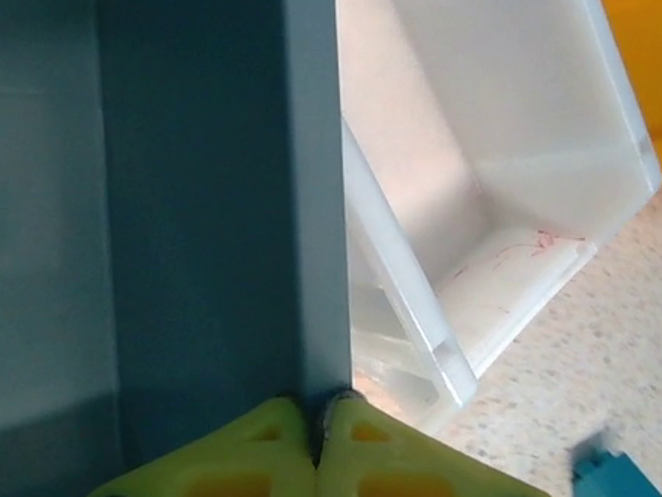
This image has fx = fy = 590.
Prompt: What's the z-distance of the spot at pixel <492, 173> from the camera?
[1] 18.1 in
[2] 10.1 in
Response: [2]

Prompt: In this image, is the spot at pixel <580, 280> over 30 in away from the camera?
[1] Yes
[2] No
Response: [2]

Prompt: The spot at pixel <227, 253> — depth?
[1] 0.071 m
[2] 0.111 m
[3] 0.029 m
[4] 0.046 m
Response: [2]

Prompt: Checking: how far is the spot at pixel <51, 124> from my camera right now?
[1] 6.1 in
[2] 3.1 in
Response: [1]

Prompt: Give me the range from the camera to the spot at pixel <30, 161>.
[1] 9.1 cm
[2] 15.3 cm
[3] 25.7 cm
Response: [2]

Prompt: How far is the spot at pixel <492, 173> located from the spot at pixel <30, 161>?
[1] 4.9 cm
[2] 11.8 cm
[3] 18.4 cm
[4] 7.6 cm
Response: [3]

